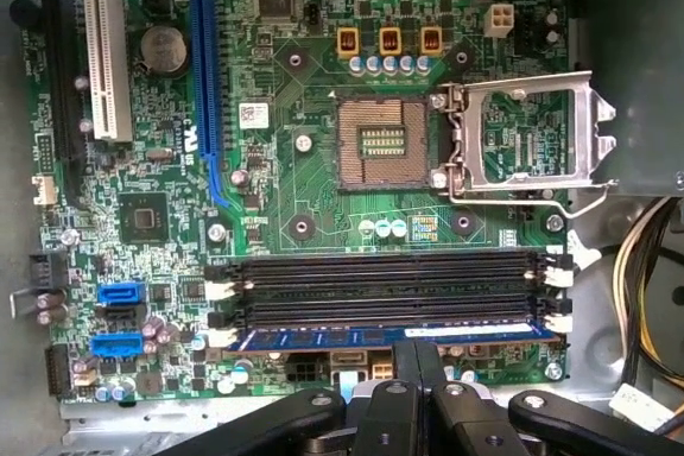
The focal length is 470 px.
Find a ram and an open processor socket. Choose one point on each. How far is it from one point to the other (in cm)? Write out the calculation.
Ram: pixel (358, 331), depth ≈ 20.7 cm
Open processor socket: pixel (382, 141), depth ≈ 21.4 cm
Difference across the image ≈ 8.6 cm
Depth difference = 21.4 - 20.7 = 0.7 cm
Straight-line distance = sqrt(difference across the image^2 + depth difference^2) = sqrt(8.6^2 + 0.7^2) = 8.6 cm
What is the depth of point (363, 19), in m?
0.21
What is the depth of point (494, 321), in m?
0.21
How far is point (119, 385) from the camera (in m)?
0.22
